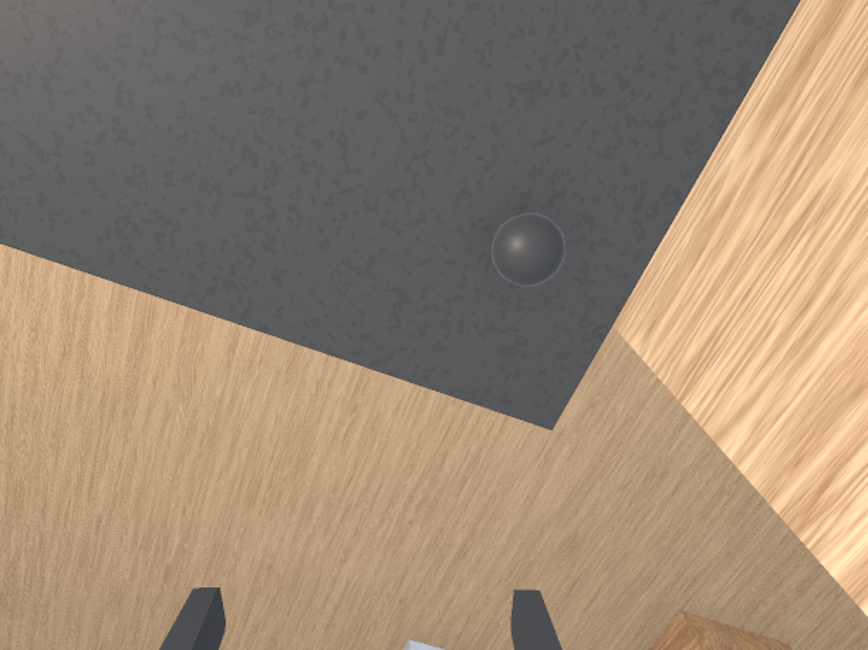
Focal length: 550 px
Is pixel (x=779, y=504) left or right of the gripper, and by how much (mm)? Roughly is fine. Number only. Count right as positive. 311
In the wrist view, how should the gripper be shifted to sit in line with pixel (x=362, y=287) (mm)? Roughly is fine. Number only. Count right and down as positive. [-19, -6]
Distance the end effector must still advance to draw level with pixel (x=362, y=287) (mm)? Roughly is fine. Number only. 245
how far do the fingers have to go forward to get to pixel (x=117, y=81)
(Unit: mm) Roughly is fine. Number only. 244
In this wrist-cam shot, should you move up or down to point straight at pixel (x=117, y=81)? up
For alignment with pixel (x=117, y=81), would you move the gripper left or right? left
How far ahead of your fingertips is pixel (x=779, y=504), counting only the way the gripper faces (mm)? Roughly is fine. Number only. 260
